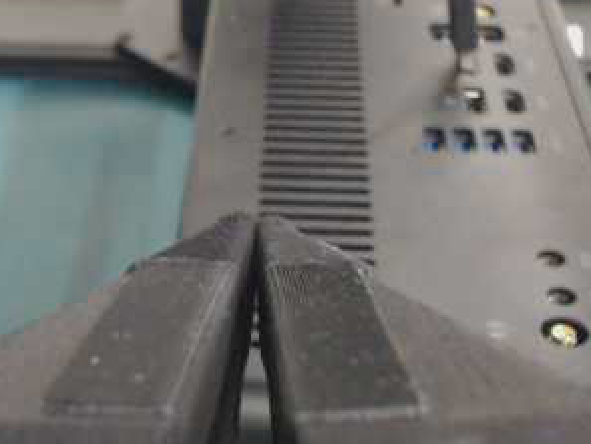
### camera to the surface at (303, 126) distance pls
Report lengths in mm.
367

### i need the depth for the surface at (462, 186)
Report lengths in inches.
13.4

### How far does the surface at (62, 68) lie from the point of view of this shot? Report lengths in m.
0.730

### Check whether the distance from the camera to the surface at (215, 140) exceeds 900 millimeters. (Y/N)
N.

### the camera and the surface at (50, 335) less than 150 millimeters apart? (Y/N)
Y.

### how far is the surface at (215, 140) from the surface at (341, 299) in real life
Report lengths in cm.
27.2

